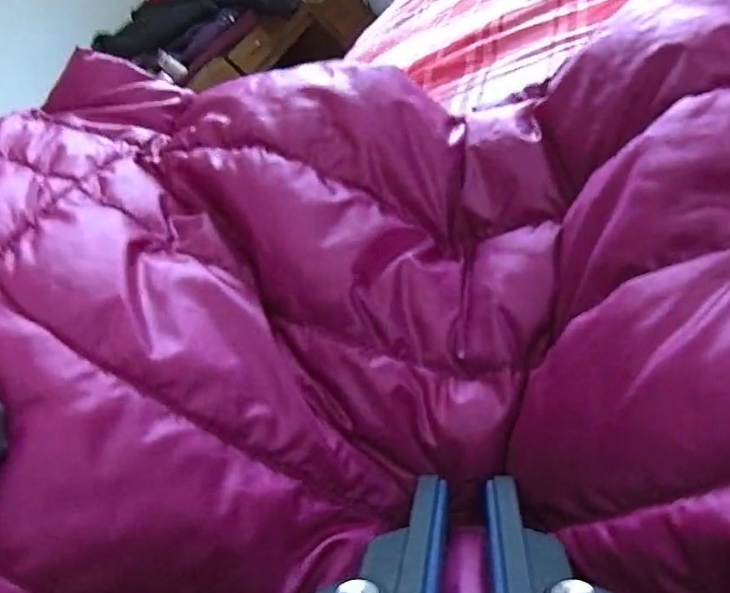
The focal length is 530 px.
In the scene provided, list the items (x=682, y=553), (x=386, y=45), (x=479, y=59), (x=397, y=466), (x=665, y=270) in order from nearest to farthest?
(x=682, y=553), (x=665, y=270), (x=397, y=466), (x=479, y=59), (x=386, y=45)

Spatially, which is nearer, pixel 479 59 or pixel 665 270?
pixel 665 270

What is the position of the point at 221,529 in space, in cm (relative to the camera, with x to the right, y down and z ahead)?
(-3.5, 5.2, 11.1)

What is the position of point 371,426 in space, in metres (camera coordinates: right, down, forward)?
(0.001, 0.032, 0.128)

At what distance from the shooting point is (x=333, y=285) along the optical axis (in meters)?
0.134

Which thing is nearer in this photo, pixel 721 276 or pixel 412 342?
pixel 721 276

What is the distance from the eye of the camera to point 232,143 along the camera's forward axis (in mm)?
153

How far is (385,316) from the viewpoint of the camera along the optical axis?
13.3 centimetres

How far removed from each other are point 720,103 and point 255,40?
5.975ft

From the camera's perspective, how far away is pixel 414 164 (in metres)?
0.148

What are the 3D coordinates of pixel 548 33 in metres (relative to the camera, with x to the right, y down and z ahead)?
(0.107, -0.170, 0.293)

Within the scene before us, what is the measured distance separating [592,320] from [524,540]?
4.9cm

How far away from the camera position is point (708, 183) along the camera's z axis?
91mm

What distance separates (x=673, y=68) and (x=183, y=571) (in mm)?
168

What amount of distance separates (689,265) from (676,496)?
0.045m

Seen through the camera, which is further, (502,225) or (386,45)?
(386,45)

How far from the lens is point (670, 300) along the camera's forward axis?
90 mm

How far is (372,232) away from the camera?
139mm

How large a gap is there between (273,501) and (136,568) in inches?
1.49

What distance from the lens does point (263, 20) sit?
167.5 centimetres

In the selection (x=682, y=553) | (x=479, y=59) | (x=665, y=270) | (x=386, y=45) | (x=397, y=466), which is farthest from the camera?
(x=386, y=45)

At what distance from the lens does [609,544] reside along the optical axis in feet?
0.289

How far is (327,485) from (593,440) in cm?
6.4
